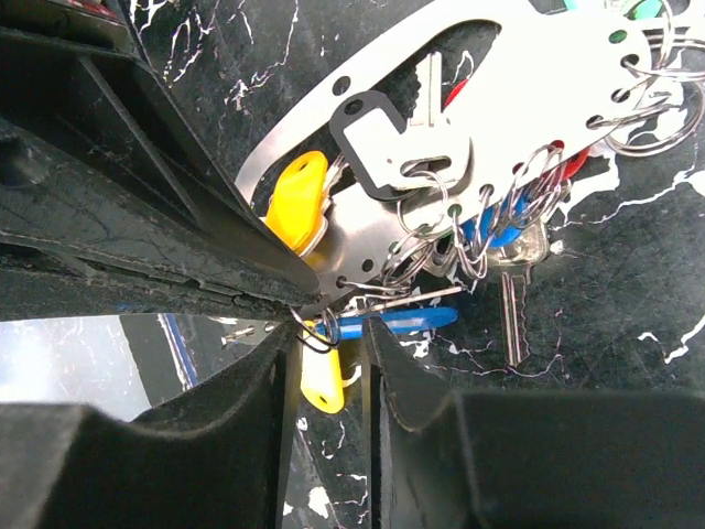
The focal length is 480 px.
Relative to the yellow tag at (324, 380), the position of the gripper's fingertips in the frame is higher.
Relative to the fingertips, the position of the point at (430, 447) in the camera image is lower.
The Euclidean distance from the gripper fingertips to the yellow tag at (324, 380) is 54 mm.
